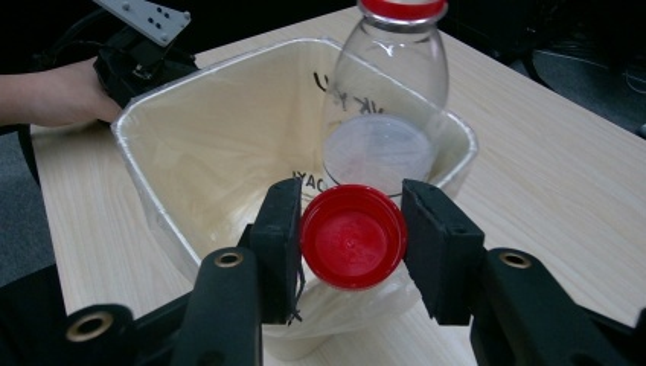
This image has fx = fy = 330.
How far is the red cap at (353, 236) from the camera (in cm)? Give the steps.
Actual size ≈ 2.8 cm
Edge pixels: (353, 185), (353, 288)
Apparent size = 288 − 185 = 103 px
Depth = focal length × actual size ÷ apparent size = 330 × 2.8 ÷ 103 = 9.0 cm
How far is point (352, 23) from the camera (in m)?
0.569
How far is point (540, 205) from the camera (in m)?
0.330
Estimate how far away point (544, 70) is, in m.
1.594
